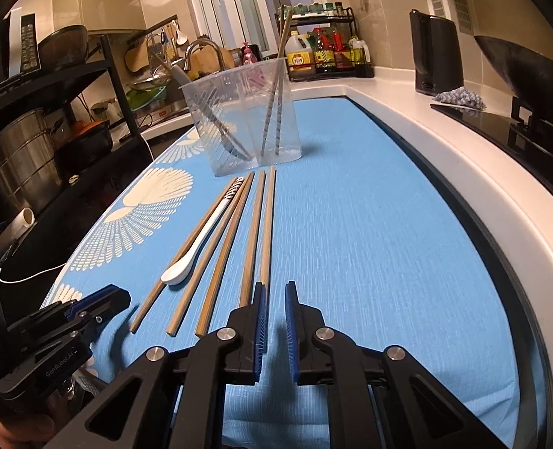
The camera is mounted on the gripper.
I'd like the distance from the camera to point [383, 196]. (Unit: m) 0.231 meters
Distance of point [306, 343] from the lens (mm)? 76 millimeters
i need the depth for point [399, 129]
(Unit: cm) 31.6 centimeters
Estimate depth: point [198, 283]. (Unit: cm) 18.2 centimeters
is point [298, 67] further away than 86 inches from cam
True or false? false
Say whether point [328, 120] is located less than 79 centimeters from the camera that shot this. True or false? true
